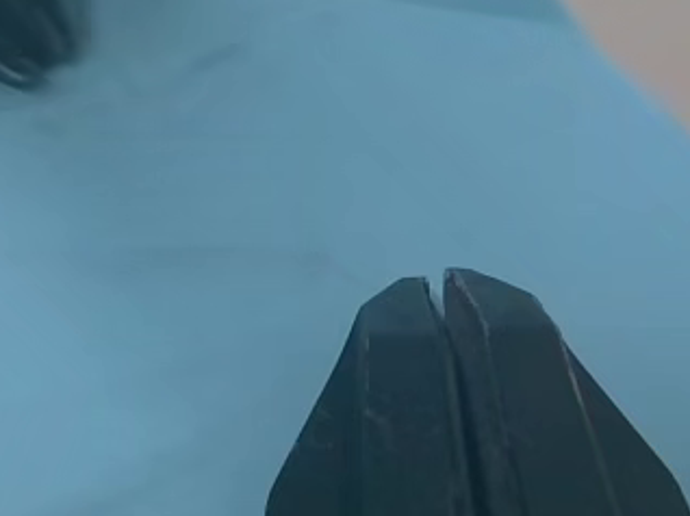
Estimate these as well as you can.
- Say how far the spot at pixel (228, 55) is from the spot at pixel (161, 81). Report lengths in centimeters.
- Roughly 1.1 cm.
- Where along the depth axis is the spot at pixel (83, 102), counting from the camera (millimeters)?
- Roughly 123 mm.
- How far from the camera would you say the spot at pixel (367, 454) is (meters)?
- Roughly 0.066 m.
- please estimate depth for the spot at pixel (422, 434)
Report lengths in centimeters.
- Roughly 6.6 cm.
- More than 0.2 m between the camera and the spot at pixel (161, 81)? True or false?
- False.
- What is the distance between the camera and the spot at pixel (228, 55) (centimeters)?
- Roughly 12.7 cm.
